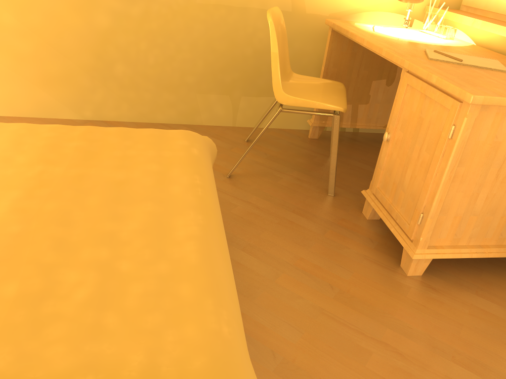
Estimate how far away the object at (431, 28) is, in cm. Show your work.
Endpoints: (423, 29), (453, 39)
Actual size ≈ 17.3 cm
Size in the image = sqrt((453 - 423)^2 + (39 - 29)^2) = 32 px
Focal length ≈ 440 px
Depth = focal length * actual size / size in the image = 440 * 17.3 / 32 = 237.9 cm
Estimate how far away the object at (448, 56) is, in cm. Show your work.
Endpoints: (434, 50), (462, 61)
Actual size ≈ 12.6 cm
Size in the image = sqrt((462 - 434)^2 + (61 - 50)^2) = 30 px
Depth = focal length * actual size / size in the image = 440 * 12.6 / 30 = 184.8 cm
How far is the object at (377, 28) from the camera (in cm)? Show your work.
Endpoints: (355, 25), (407, 30)
Actual size ≈ 28.7 cm
Size in the image = sqrt((407 - 355)^2 + (30 - 25)^2) = 52 px
Depth = focal length * actual size / size in the image = 440 * 28.7 / 52 = 242.8 cm
